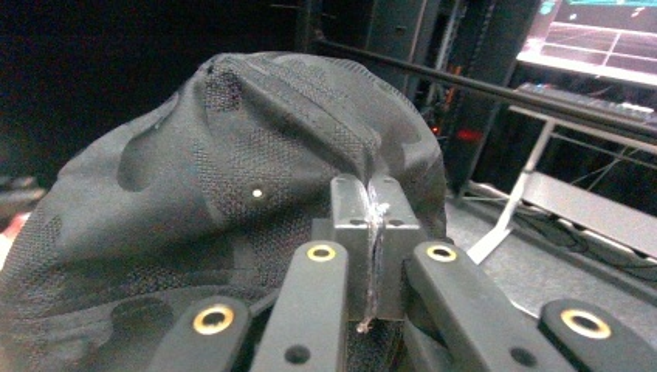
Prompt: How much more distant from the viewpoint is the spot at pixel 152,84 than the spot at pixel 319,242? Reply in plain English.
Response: 41.5 inches.

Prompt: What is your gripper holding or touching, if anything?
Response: Dark grey, mesh-patterned fabric

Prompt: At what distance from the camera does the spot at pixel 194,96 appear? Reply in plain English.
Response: The camera is 5.5 inches from the spot at pixel 194,96.

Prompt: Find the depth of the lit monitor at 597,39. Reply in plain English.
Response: I'd say 49.2 inches.

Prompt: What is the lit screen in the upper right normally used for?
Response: It is normally used for displaying images or information from a computer.

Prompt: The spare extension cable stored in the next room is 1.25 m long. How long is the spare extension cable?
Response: The spare extension cable is 1.25 m long.

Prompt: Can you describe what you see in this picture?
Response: My gripper's grey fingers are in front of a bulky piece of dark fabric with mesh-like patches, with a lit screen, a pale-legged table and cables in the background.

